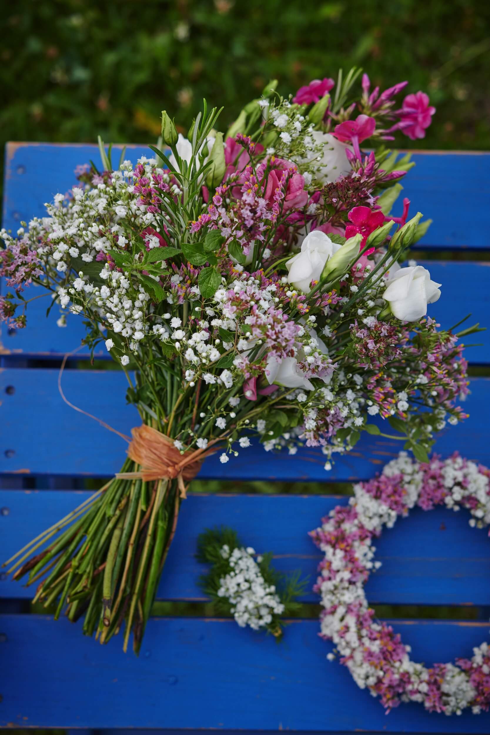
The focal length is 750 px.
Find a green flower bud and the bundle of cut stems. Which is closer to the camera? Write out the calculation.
Green flower bud: pixel (217, 163), depth ≈ 51.4 cm
Bundle of cut stems: pixel (106, 557), depth ≈ 60.8 cm
Depths: 51.4 < 60.8
Closer to the camera: green flower bud
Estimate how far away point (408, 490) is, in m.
0.654
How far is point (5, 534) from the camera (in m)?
0.672
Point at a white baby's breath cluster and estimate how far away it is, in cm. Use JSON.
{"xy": [248, 589], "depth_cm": 63.8}
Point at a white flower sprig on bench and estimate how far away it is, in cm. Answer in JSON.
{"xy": [246, 582], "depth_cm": 63.8}
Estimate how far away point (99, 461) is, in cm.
67.9
